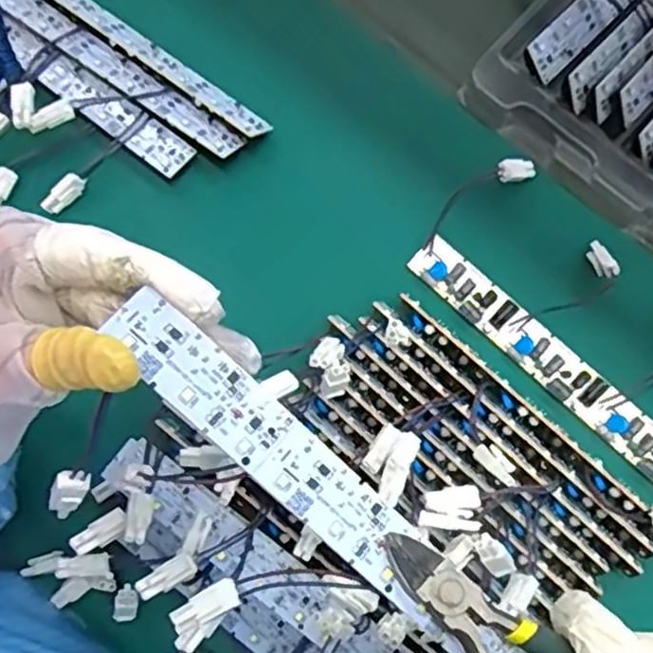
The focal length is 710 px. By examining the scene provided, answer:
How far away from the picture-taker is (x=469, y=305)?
1.313 ft

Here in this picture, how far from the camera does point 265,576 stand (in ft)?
1.10

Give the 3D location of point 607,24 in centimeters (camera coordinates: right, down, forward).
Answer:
(16.8, -17.8, 44.8)

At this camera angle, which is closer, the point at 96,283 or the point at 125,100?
the point at 96,283

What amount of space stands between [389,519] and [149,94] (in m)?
0.31

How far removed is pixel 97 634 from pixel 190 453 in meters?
0.12

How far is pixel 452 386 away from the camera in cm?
37.6

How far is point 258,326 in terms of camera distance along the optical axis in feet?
1.50

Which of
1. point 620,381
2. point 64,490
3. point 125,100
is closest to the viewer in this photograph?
point 64,490

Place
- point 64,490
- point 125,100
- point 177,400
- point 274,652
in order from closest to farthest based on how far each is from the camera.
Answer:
point 177,400, point 64,490, point 274,652, point 125,100

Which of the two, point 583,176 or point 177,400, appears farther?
point 583,176

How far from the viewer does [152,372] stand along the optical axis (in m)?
0.22

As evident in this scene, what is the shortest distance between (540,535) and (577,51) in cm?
28.3

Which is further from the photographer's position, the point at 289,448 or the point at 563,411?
the point at 563,411

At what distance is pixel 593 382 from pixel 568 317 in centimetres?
3.9

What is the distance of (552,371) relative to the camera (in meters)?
0.39

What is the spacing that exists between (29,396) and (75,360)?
29 mm

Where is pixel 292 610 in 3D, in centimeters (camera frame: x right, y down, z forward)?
(-1.7, 13.8, 33.0)

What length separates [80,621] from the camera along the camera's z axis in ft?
1.21

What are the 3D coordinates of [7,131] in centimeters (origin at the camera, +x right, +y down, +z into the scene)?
(-17.9, -10.7, 42.1)

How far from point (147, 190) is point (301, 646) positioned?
273 mm

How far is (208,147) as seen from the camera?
0.43 meters

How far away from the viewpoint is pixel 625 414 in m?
0.38
